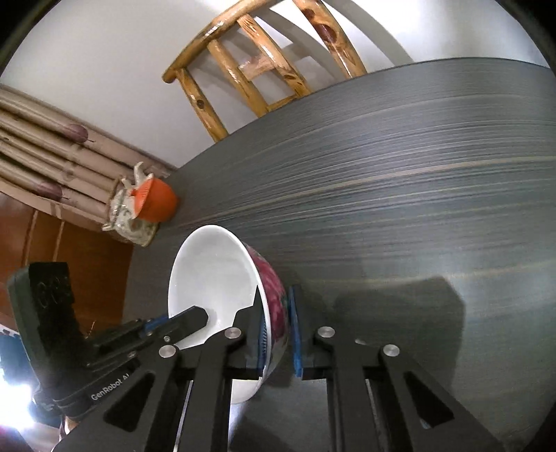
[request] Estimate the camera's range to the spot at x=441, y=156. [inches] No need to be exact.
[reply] Approximately 4 inches.
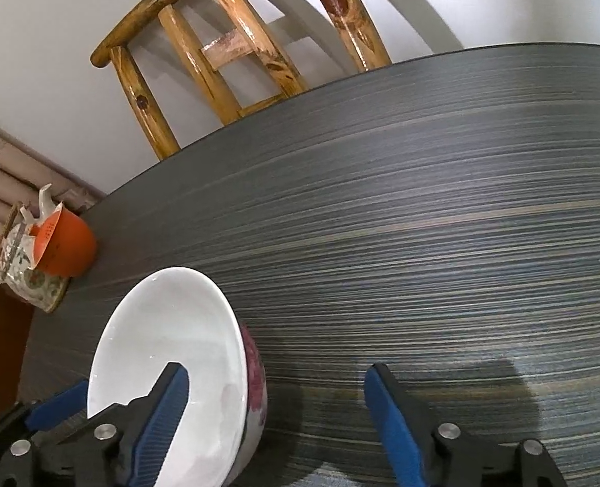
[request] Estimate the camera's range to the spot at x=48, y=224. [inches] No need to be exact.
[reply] Approximately 11 inches.
